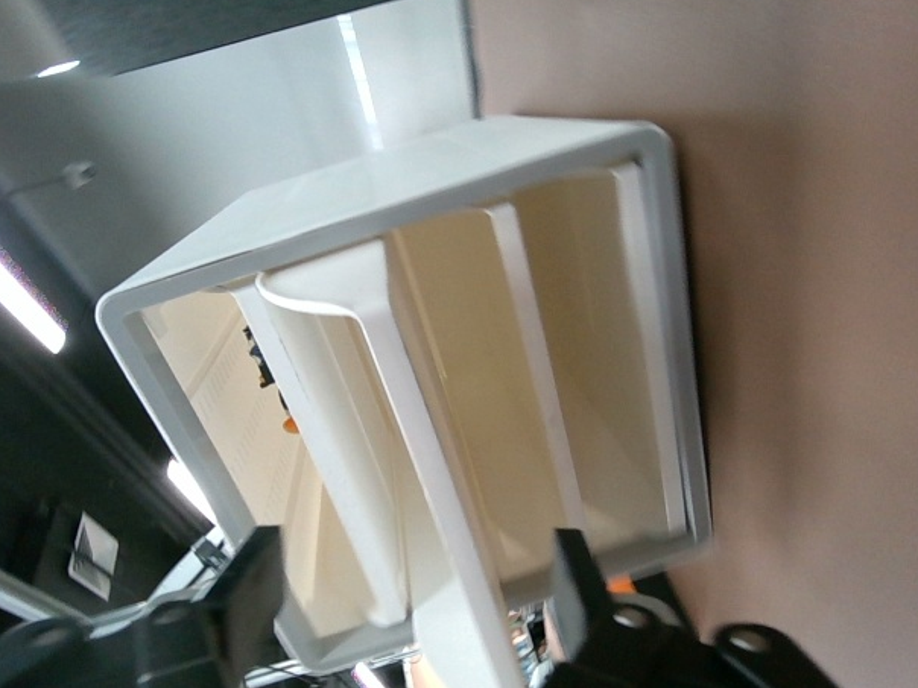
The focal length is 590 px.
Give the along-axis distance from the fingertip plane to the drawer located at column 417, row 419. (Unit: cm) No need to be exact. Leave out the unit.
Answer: 8
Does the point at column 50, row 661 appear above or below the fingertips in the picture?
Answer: below
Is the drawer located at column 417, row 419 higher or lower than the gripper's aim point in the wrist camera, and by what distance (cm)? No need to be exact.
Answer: up: 3
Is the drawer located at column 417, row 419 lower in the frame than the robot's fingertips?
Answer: no
